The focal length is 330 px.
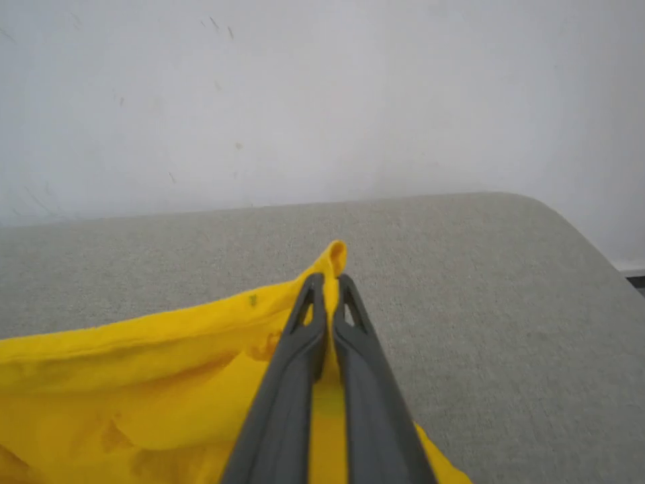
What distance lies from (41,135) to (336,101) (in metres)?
0.460

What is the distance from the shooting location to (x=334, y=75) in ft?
1.498

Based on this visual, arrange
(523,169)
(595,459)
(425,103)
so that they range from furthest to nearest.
(523,169), (425,103), (595,459)

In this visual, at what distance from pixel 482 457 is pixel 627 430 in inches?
4.20

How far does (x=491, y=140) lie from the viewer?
0.519 meters

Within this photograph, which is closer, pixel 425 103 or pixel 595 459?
pixel 595 459

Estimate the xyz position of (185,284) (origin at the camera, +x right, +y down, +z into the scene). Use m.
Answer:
(-0.137, 0.042, 0.333)

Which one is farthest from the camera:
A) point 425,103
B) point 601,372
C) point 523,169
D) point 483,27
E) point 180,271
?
point 523,169

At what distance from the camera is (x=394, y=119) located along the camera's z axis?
49.7cm

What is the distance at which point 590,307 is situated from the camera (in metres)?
0.294

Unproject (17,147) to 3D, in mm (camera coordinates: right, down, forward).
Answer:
(-489, -152, 523)

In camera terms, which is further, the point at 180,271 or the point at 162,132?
the point at 162,132

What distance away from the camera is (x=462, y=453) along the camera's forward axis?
0.677ft

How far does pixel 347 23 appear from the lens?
0.416 metres

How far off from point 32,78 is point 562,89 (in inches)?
29.89

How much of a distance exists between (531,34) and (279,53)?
0.336 metres

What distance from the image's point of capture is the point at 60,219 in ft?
2.021

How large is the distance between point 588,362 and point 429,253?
0.535ft

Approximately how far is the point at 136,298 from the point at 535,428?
0.346 metres

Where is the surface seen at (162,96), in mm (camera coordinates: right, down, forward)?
(-229, -209, 474)

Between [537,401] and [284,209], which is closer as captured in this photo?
[537,401]

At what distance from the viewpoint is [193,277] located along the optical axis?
13.34 inches

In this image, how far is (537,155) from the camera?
536mm
